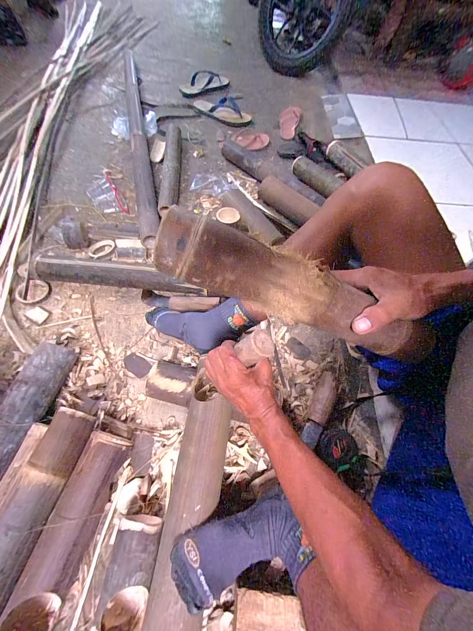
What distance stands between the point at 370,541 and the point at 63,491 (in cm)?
42.5

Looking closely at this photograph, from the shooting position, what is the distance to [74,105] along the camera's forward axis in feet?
3.596

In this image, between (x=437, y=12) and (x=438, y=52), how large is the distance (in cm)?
17.6

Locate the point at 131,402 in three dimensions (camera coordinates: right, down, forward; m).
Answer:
(-0.223, 0.185, 0.542)

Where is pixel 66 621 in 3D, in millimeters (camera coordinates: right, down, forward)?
(-259, 467, 388)

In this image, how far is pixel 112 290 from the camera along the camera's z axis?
68.1 centimetres

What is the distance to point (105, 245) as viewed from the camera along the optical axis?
29.40 inches

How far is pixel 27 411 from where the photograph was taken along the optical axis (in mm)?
455

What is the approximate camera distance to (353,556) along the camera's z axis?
0.250m

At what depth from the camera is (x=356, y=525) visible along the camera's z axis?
0.268 metres

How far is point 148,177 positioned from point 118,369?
683 millimetres

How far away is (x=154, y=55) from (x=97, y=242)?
1.413 metres

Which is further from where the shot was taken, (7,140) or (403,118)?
(403,118)

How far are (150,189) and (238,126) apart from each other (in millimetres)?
594

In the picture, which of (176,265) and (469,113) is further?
(469,113)

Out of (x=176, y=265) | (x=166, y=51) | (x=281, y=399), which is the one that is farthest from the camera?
(x=166, y=51)

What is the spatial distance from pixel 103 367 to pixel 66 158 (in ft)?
2.766

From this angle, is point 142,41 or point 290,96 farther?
point 142,41

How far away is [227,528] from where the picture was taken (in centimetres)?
38.5

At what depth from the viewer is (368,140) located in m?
1.063

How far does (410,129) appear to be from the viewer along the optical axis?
1.075 metres

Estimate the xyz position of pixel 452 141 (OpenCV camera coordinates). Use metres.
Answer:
(0.887, -0.715, 1.046)

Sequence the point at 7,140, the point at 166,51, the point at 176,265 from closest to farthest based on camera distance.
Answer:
the point at 176,265 → the point at 7,140 → the point at 166,51
